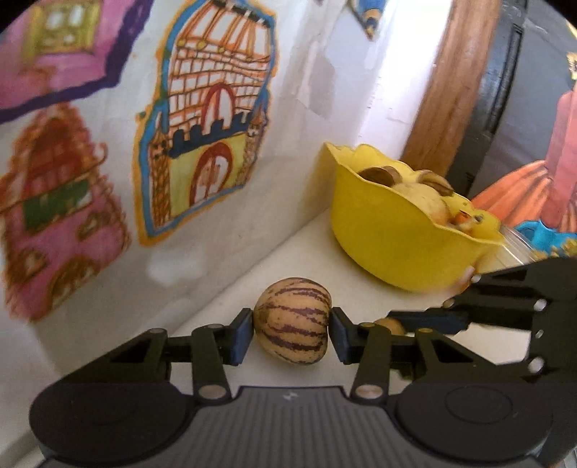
In terms of depth, which comes first from the camera: point (342, 185) or point (228, 142)?
A) point (228, 142)
B) point (342, 185)
=> A)
What's nearer the camera in this picture, point (106, 248) or point (352, 54)?
A) point (352, 54)
B) point (106, 248)
=> B)
Quick one: point (108, 367) or point (108, 304), which is farther out from the camera?
A) point (108, 367)
B) point (108, 304)
=> B)
Say the depth of point (453, 403).
A) 4.6 centimetres
B) 2.6 centimetres
=> A)
What is the direct line distance between point (453, 403) and point (108, 304)?
A) 11.5 centimetres
B) 5.5 centimetres
=> A)
How far is point (228, 142) located from point (352, 54)?
A) 17.8 centimetres
B) 9.9 centimetres
=> A)
